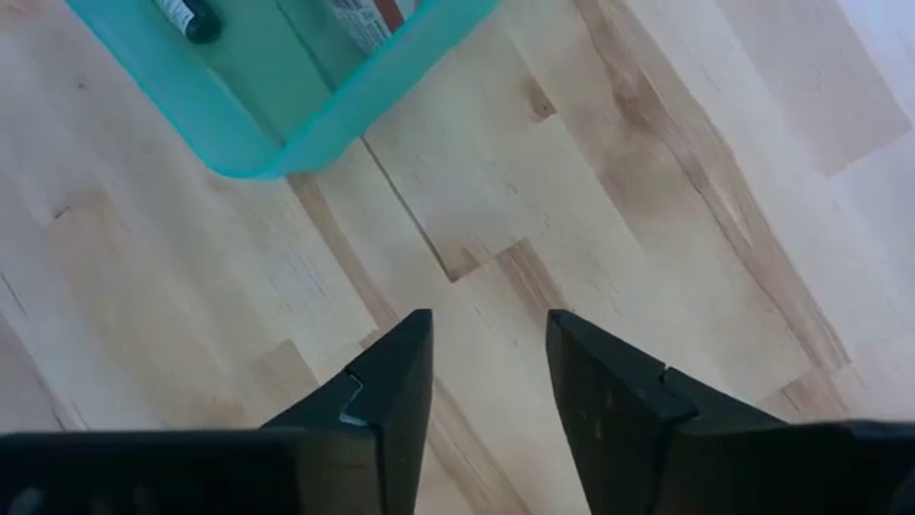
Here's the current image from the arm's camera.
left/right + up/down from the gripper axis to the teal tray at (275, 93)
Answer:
0.102m left; 0.050m up
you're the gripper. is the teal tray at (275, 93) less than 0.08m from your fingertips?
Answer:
nope
